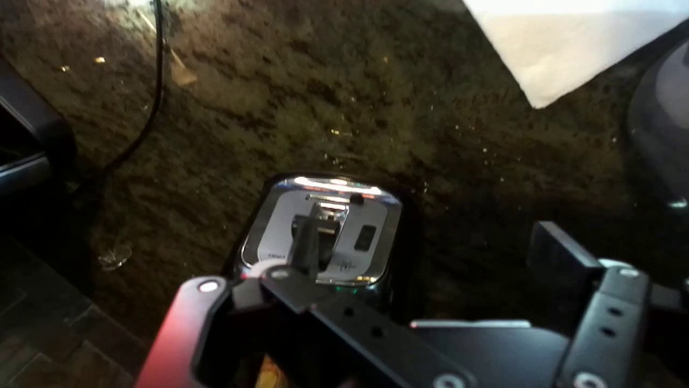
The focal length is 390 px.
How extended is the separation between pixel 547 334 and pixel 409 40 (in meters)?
0.318

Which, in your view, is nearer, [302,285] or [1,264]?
[302,285]

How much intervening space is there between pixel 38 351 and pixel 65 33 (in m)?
0.411

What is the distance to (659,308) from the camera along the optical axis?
0.110 m

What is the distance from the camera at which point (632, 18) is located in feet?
1.053

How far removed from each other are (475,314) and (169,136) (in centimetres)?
42.4

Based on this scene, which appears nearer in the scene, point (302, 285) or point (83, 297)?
point (302, 285)

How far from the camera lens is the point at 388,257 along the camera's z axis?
1.045ft

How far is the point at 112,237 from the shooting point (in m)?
0.538

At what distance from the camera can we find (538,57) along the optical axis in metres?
0.347

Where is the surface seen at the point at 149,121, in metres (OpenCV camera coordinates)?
(-0.222, -0.083, 0.445)

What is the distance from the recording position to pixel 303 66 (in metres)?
0.387

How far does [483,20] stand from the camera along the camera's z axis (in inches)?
13.43

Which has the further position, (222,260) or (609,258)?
(222,260)

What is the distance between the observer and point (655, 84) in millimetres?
319

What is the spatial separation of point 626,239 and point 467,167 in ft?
0.601

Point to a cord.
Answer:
(159, 72)

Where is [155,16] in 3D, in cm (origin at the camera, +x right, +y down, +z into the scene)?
(-18.9, -17.6, 39.0)
